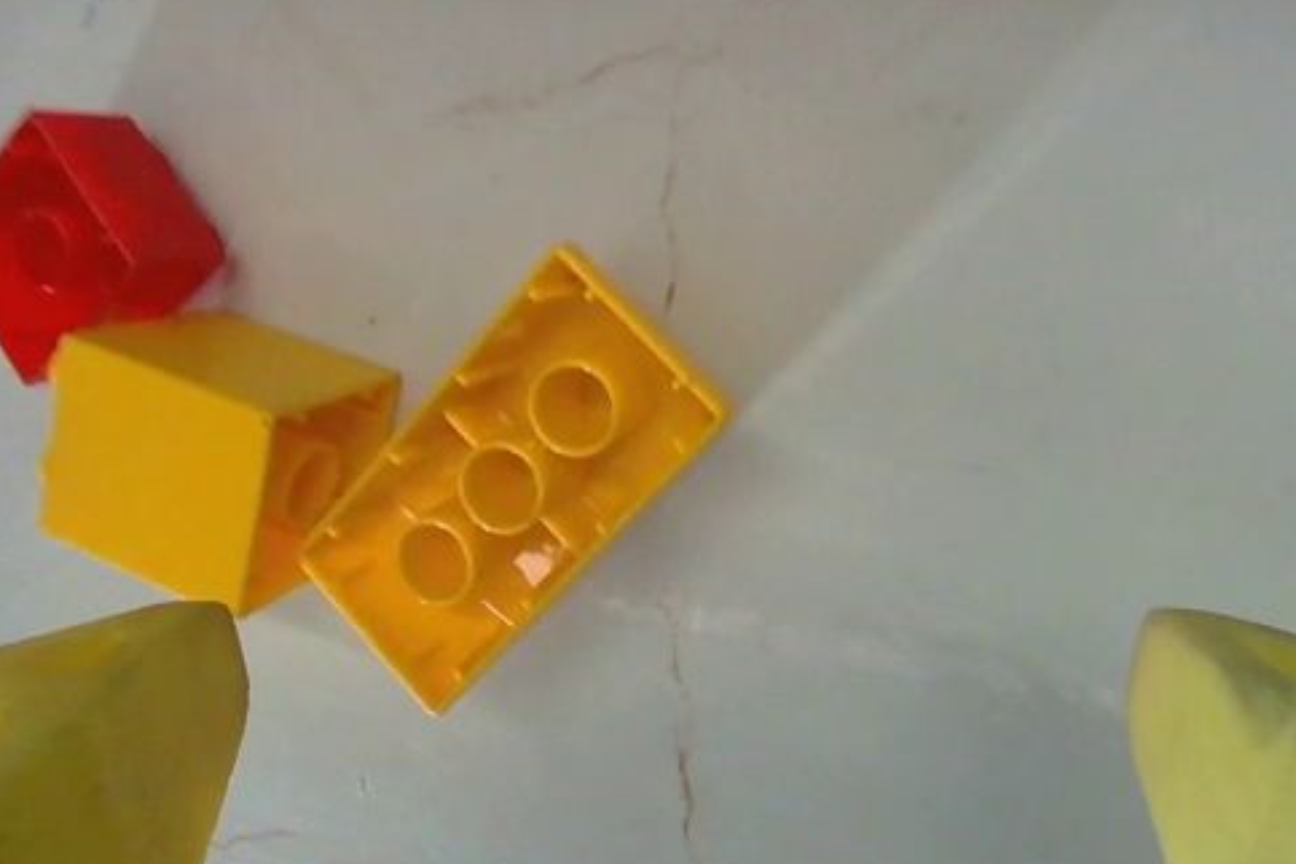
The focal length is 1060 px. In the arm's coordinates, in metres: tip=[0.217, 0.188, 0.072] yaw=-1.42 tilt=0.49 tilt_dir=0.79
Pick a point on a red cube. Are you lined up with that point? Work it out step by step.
Red cube: at (73, 232)
Spot straight below the gripper: (816, 487)
Offset right in the image ≈ -0.112 m
Offset up in the image ≈ 0.036 m
Image right, in the arm's axes = (cos(yaw), sin(yaw)) = (cos(-1.42), sin(-1.42)) = (0.150, -0.989)
Image up, in the arm's axes = (-sin(yaw), cos(yaw)) = (0.989, 0.150)
Move = offset right × image right + offset up × image up = -0.112 × (0.150, -0.989) + 0.036 × (0.989, 0.150) = (0.019, 0.116) m
Target = tip + move = (0.217, 0.188) + (0.019, 0.116) = (0.236, 0.304) m
Length of the move = √(0.019² + 0.116²) = 0.118 m
Lined up (within 0.02 m)? 0.118 ≥ 0.02, so no
